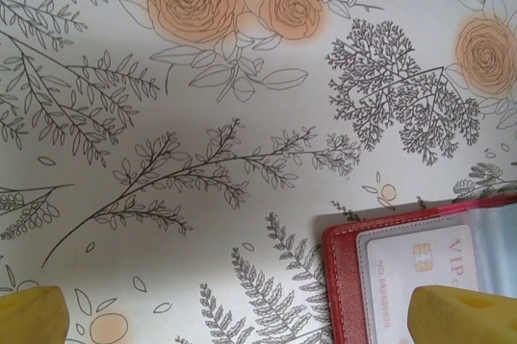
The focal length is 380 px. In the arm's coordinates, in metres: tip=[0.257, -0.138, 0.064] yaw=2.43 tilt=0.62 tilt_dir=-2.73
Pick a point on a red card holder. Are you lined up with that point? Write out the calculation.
Red card holder: at (345, 297)
Going straight down, the gripper lands at: (211, 266)
Error right in the image ≈ 0.054 m
Error up in the image ≈ -0.015 m
Image right, in the arm's axes = (cos(yaw), sin(yaw)) = (cos(2.43), sin(2.43)) = (-0.757, 0.653)
Image up, in the arm's axes = (-sin(yaw), cos(yaw)) = (-0.653, -0.757)
Move = error right · image right + error up · image up = 0.054 · (-0.757, 0.653) + (-0.015) · (-0.653, -0.757) = (-0.031, 0.047) m
Target = tip + move = (0.257, -0.138) + (-0.031, 0.047) = (0.226, -0.091) m
Distance to move = √((-0.031)² + 0.047²) = 0.056 m
Lined up (within 0.02 m)? 0.056 ≥ 0.02, so no
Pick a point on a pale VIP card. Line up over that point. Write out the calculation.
Pale VIP card: at (437, 257)
Going straight down, the gripper lands at: (211, 266)
Error right in the image ≈ 0.101 m
Error up in the image ≈ -0.002 m
Image right, in the arm's axes = (cos(yaw), sin(yaw)) = (cos(2.43), sin(2.43)) = (-0.757, 0.653)
Image up, in the arm's axes = (-sin(yaw), cos(yaw)) = (-0.653, -0.757)
Move = error right · image right + error up · image up = 0.101 · (-0.757, 0.653) + (-0.002) · (-0.653, -0.757) = (-0.075, 0.067) m
Target = tip + move = (0.257, -0.138) + (-0.075, 0.067) = (0.182, -0.071) m
Distance to move = √((-0.075)² + 0.067²) = 0.101 m
Lined up to begin with (within 0.02 m)? 0.101 ≥ 0.02, so no
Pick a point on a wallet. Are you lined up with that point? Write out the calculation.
Wallet: at (486, 245)
Going straight down, the gripper lands at: (211, 266)
Error right in the image ≈ 0.128 m
Error up in the image ≈ 0.001 m
Image right, in the arm's axes = (cos(yaw), sin(yaw)) = (cos(2.43), sin(2.43)) = (-0.757, 0.653)
Image up, in the arm's axes = (-sin(yaw), cos(yaw)) = (-0.653, -0.757)
Move = error right · image right + error up · image up = 0.128 · (-0.757, 0.653) + 0.001 · (-0.653, -0.757) = (-0.098, 0.083) m
Target = tip + move = (0.257, -0.138) + (-0.098, 0.083) = (0.159, -0.055) m
Distance to move = √((-0.098)² + 0.083²) = 0.128 m
Lined up (within 0.02 m)? 0.128 ≥ 0.02, so no
